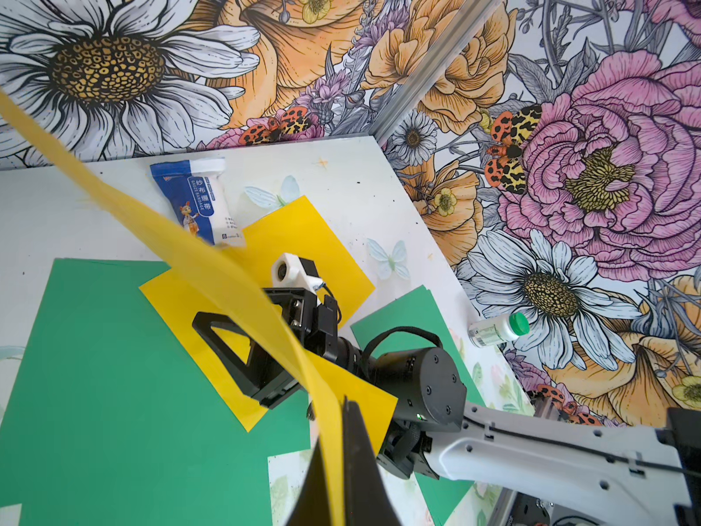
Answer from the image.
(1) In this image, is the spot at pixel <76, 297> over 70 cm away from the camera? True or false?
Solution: False
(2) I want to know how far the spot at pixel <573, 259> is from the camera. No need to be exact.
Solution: Around 58 cm
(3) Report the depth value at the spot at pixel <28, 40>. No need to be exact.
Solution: Around 25 cm
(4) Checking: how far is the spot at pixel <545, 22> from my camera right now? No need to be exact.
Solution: Around 50 cm
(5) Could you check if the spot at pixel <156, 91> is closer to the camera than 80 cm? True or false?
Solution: True
